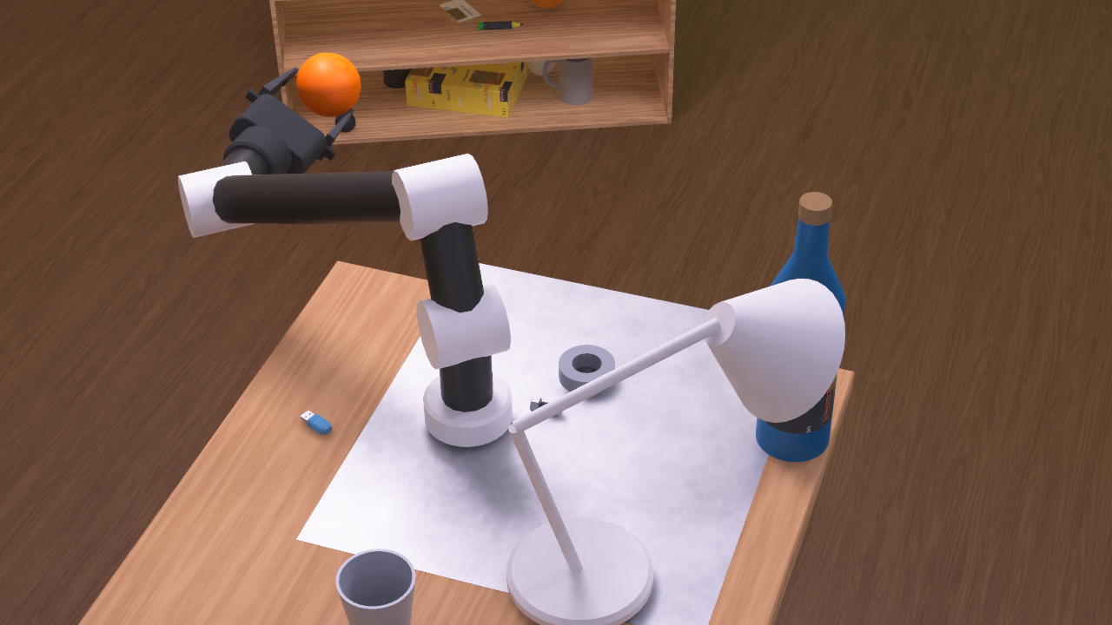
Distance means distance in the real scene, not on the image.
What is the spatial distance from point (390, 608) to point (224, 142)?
2276 millimetres

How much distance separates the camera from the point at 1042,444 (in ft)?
9.90

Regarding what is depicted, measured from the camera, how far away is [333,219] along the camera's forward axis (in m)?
1.86

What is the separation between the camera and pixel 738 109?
149.68 inches

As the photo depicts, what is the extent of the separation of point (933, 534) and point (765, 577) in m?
1.21

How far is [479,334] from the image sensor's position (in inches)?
70.28

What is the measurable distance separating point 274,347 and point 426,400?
1.41m

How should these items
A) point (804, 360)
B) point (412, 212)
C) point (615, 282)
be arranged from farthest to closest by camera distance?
1. point (615, 282)
2. point (412, 212)
3. point (804, 360)

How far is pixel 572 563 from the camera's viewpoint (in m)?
1.70

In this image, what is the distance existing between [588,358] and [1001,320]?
1.52 metres

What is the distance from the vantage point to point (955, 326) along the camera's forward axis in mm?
3253

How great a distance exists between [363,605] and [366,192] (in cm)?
43.5

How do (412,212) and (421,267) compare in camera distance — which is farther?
(421,267)

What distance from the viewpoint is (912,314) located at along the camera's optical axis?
3280 millimetres

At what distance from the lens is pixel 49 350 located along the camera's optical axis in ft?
10.60

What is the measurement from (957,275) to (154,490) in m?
1.51

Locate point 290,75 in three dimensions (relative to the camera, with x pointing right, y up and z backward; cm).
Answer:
(-32.3, 28.9, -220.5)

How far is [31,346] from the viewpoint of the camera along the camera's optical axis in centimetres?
323.9

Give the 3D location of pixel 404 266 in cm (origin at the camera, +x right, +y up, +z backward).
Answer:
(-28.5, 8.8, -340.6)

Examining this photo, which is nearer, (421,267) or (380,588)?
(380,588)

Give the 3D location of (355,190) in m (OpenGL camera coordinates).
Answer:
(-0.202, 0.123, -1.823)

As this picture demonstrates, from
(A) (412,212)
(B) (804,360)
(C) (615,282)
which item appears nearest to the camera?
(B) (804,360)
